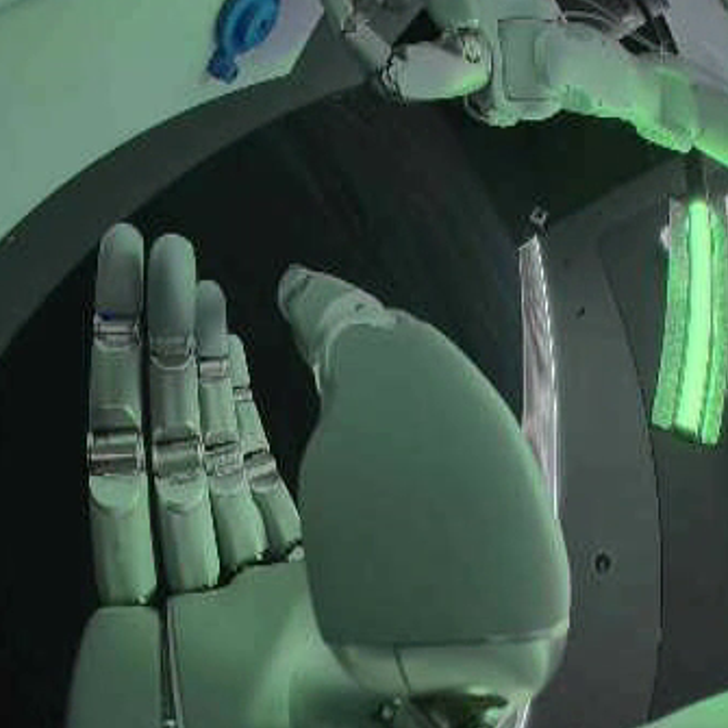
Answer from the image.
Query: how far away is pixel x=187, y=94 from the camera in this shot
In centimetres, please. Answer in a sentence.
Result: Looking through the camera, pixel x=187, y=94 is about 17.4 centimetres away.
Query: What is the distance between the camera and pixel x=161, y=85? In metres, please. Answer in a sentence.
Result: Along the camera's viewing axis, pixel x=161, y=85 is 0.140 metres out.
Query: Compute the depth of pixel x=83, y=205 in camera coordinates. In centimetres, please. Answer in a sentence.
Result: From the viewpoint of this photo, pixel x=83, y=205 is 14.7 centimetres away.
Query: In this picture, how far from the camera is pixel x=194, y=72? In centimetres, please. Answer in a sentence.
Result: The distance from the camera to pixel x=194, y=72 is 16.1 centimetres.
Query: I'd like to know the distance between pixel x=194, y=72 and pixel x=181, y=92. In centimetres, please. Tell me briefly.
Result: Straight-line distance, pixel x=194, y=72 to pixel x=181, y=92: 1.6 centimetres.
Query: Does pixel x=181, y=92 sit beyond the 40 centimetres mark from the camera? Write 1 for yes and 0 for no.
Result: 0
